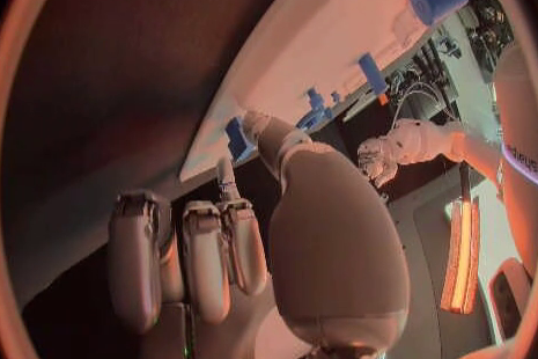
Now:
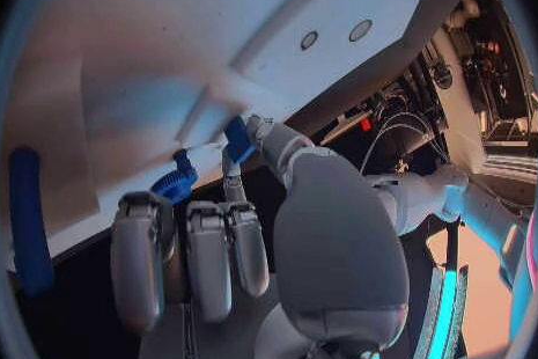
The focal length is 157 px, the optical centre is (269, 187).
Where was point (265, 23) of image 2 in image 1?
[387, 48]
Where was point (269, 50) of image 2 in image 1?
[384, 55]
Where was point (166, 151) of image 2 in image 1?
[335, 88]
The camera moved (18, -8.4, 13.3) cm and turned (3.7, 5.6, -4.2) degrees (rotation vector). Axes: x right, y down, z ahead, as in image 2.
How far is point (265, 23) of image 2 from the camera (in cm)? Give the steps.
Match in image 1: (387, 48)
Lens distortion: too large to triangulate
Depth ≈ 6.1 cm
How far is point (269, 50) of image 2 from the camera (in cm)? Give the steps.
Match in image 1: (384, 55)
Lens distortion: too large to triangulate
Depth ≈ 7.3 cm
